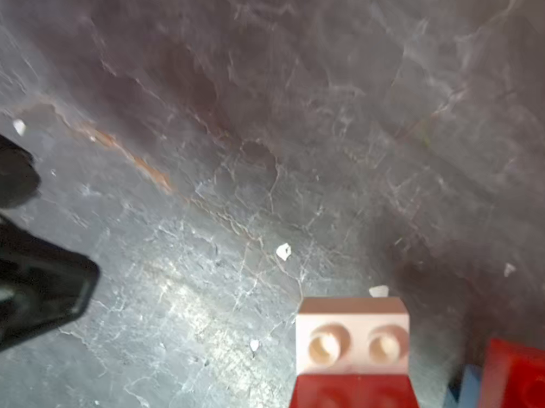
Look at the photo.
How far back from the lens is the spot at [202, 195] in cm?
18.6

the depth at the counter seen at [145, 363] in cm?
18.7

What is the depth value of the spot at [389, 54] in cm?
16.8

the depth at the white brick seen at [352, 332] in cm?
9.7

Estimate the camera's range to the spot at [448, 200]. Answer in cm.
15.6

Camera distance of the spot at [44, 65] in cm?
21.0

